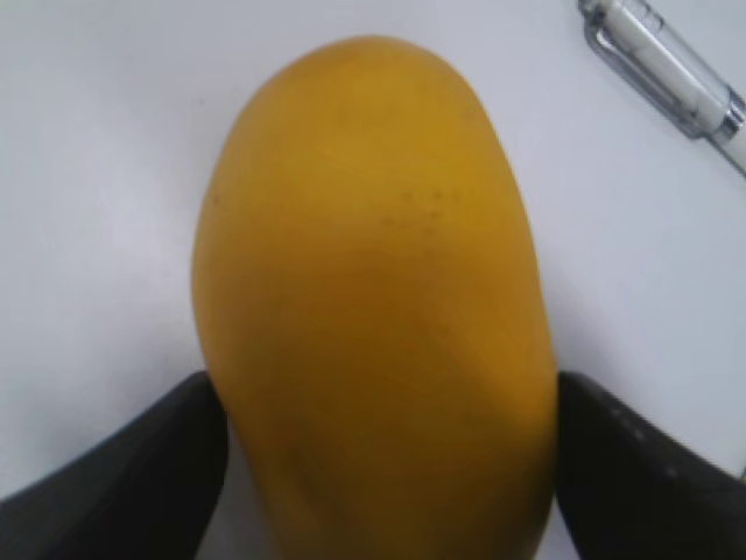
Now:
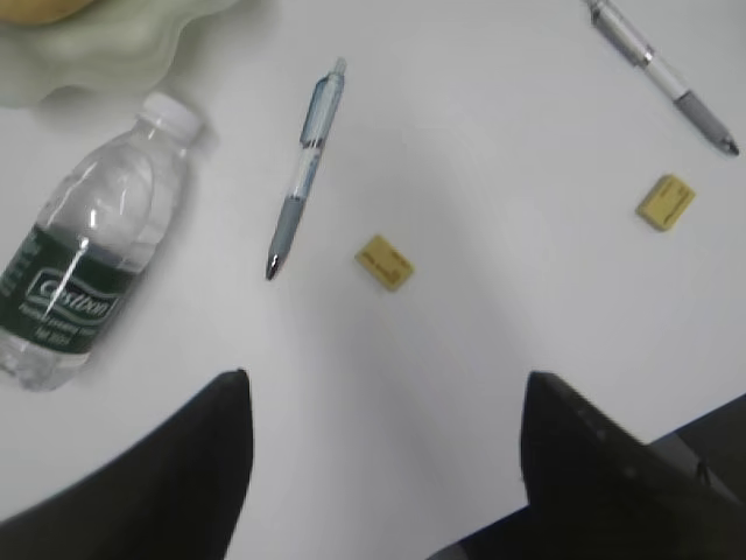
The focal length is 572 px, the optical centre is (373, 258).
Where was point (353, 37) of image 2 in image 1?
out of view
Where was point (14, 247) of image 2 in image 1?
out of view
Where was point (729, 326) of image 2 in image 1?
out of view
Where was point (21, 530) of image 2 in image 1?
on the gripper
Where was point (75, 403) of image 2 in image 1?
out of view
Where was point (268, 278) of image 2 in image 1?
out of view
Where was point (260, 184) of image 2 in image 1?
out of view
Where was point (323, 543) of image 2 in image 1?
out of view
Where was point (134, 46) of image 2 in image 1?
out of view
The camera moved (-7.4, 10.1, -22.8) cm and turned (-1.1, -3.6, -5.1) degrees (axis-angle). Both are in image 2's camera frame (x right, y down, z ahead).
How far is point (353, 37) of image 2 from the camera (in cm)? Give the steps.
Match in image 1: out of view, so can't triangulate
Depth by eye ≈ 35.8 cm
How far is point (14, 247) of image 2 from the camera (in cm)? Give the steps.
Match in image 1: out of view, so can't triangulate
Depth by eye ≈ 34.2 cm
